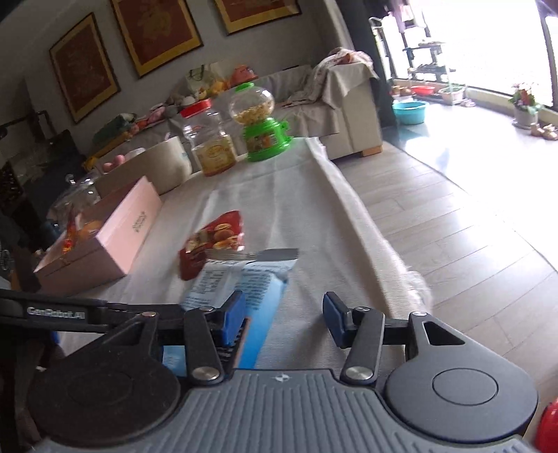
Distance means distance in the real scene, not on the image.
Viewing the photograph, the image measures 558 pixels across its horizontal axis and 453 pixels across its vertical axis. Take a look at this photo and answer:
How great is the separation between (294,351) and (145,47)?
8.730 feet

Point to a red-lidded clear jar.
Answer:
[209, 139]

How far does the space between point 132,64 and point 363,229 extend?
265.3cm

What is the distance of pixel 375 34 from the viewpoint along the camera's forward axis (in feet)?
5.03

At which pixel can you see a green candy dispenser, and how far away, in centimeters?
(260,122), 44.8 centimeters

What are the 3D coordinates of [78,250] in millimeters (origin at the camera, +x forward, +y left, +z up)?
(266, 271, -20)

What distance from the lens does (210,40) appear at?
1737 millimetres

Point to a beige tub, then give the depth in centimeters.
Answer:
(153,167), 47.4 centimeters

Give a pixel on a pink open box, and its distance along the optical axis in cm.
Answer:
[105,237], 27.3 cm

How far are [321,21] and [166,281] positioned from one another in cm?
226.3

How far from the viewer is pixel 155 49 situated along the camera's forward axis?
1.68 meters

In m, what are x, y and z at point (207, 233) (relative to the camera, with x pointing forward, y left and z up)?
(0.272, 0.081, 0.002)

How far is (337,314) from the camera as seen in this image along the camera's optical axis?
104 millimetres

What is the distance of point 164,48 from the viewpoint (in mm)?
1699

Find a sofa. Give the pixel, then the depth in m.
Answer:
(331, 105), 1.408 m

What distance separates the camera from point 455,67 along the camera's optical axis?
6.708 feet

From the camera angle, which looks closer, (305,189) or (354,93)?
(305,189)

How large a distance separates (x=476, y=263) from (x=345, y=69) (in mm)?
1283

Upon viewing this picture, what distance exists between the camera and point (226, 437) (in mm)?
36

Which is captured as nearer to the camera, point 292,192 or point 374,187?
point 292,192

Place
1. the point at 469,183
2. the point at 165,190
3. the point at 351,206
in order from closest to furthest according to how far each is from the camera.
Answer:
the point at 351,206 < the point at 165,190 < the point at 469,183

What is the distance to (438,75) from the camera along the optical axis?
2350 millimetres
